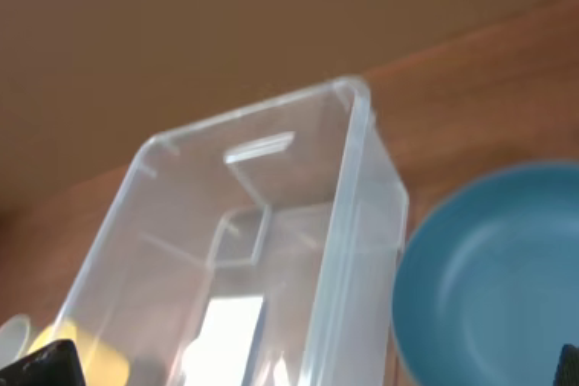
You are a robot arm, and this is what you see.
Someone wants to drag the blue bowl at pixel (x=558, y=257) to the container at pixel (x=225, y=315). Do they drag it right or left in the picture?
left
Which sideways direction is toward the yellow cup for the gripper, left or right?
left
After the gripper moves 50 centimeters in its pointing direction, are the fingertips short of the point level with the yellow cup? Return a boolean.
false
Looking at the frame, which way is the blue bowl at pixel (x=558, y=257) from the yellow cup, up or down?
up
Compared with the container at pixel (x=225, y=315), is the blue bowl at pixel (x=558, y=257) down or up in the picture?
up
